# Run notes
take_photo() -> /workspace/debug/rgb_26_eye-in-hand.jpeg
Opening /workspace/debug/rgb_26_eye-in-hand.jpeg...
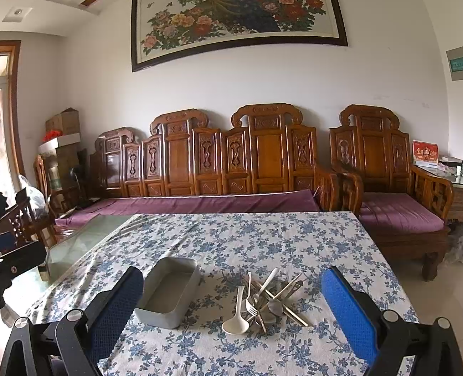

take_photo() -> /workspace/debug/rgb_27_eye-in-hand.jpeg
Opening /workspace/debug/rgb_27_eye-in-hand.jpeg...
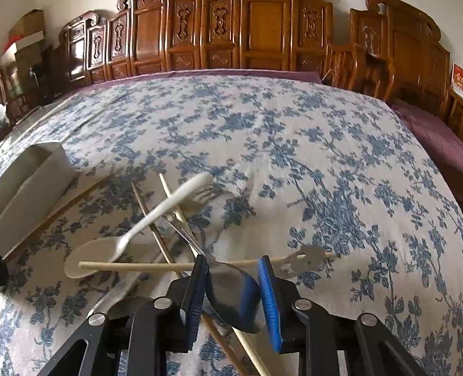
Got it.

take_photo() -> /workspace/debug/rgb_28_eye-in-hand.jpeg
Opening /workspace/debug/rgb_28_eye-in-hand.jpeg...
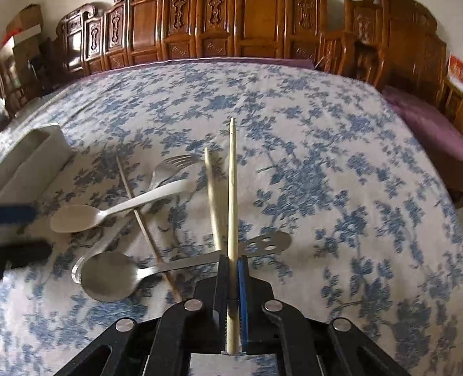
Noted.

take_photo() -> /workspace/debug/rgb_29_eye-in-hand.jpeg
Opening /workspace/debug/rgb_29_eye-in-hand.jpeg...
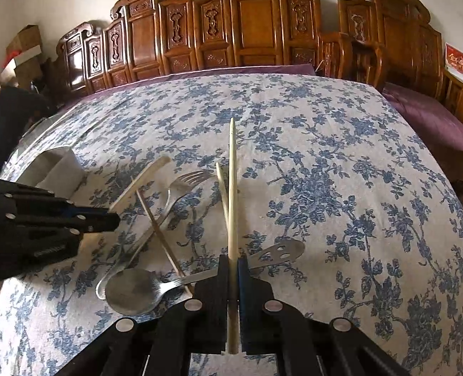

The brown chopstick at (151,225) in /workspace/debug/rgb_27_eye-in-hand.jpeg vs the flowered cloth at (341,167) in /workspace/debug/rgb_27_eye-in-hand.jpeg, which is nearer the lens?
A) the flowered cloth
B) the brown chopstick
B
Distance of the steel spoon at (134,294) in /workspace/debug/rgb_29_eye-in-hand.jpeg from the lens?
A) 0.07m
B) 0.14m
B
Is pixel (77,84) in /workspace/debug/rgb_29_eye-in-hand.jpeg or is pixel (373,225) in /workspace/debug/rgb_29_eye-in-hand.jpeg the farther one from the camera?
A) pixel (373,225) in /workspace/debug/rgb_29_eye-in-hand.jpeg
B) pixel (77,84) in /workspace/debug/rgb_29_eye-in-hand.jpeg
B
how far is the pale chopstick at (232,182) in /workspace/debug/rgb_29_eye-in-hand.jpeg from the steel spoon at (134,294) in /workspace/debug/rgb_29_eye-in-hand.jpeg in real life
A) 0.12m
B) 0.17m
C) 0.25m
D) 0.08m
A
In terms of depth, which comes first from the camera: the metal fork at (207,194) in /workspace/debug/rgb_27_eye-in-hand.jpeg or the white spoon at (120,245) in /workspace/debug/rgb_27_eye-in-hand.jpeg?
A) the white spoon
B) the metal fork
A
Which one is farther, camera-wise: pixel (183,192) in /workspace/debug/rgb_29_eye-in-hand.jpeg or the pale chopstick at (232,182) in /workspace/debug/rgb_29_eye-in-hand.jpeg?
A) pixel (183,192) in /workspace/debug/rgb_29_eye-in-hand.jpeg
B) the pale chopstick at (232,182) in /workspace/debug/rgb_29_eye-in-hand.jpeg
A
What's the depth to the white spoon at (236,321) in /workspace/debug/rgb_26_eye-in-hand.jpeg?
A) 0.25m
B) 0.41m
B
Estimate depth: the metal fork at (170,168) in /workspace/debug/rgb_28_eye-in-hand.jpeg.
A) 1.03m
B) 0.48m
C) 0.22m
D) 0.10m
C
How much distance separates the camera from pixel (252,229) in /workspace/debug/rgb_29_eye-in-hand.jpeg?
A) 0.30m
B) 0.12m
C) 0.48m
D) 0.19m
D
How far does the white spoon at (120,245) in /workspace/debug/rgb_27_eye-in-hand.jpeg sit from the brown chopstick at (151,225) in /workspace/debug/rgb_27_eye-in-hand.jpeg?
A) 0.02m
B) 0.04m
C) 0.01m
B
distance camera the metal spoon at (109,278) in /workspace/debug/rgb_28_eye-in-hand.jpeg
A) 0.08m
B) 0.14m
B
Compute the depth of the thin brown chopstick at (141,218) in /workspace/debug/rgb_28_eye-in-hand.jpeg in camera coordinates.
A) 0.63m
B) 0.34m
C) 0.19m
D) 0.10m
C
